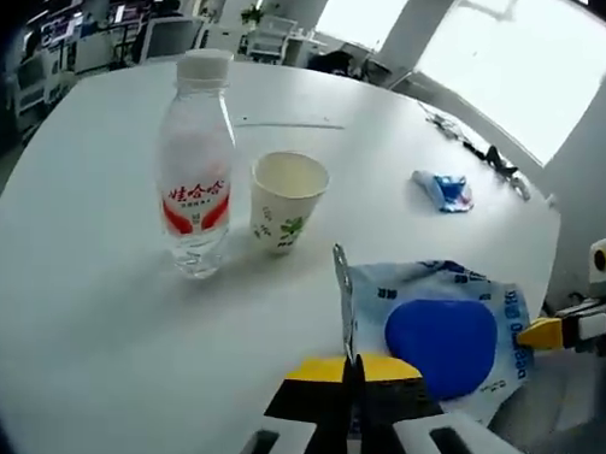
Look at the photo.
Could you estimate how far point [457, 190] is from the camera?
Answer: 461 mm
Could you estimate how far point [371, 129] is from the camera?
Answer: 607 mm
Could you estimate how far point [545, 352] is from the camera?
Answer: 204 mm
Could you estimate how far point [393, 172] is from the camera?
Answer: 464 mm
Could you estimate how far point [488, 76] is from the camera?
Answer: 1608 mm
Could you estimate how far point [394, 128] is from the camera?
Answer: 693 mm
